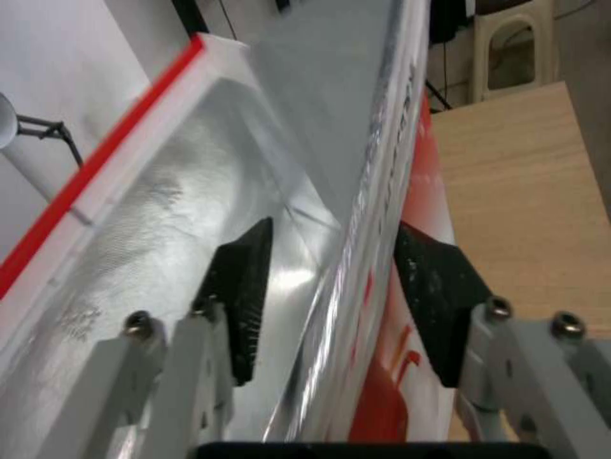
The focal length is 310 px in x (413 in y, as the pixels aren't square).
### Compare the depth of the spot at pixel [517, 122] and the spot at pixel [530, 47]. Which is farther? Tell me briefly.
It's the spot at pixel [530, 47].

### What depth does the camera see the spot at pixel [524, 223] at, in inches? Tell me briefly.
Looks like 15.5 inches.

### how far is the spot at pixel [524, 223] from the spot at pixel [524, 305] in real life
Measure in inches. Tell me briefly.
That's roughly 3.8 inches.

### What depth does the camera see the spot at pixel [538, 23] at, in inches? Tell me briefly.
Around 51.4 inches.

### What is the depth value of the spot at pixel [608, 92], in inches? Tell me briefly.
Maybe 55.8 inches.

